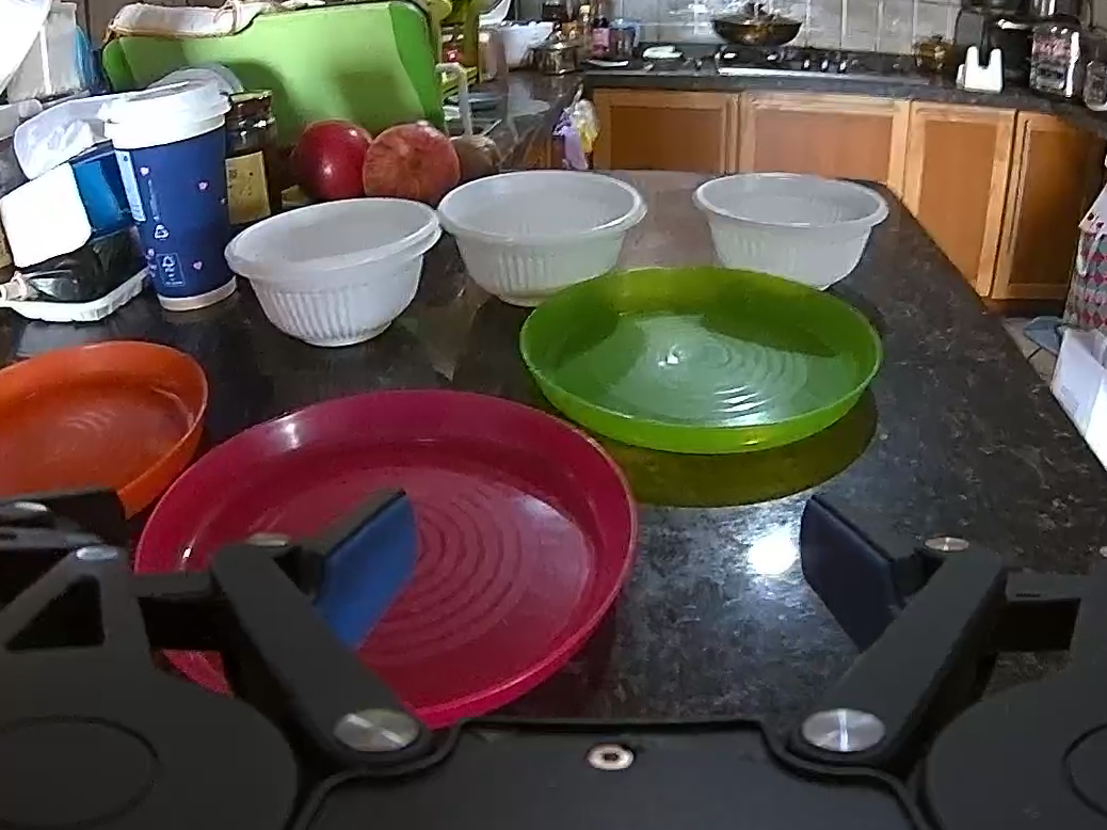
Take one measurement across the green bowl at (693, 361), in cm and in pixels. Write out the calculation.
True span ~ 18.2 cm
Opposite edges: (524, 360), (879, 360)
Span in pixels = 879 - 524 = 355 px
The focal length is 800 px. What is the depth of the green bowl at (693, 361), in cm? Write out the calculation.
Depth = focal length * true span / span in pixels = 800 * 18.2 / 355 = 41.0 cm
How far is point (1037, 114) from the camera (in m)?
2.51
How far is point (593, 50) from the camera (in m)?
2.81
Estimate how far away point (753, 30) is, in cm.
276.7
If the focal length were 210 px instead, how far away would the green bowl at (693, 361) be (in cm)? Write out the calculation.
Depth = focal length * true span / span in pixels = 210 * 18.2 / 355 = 10.8 cm
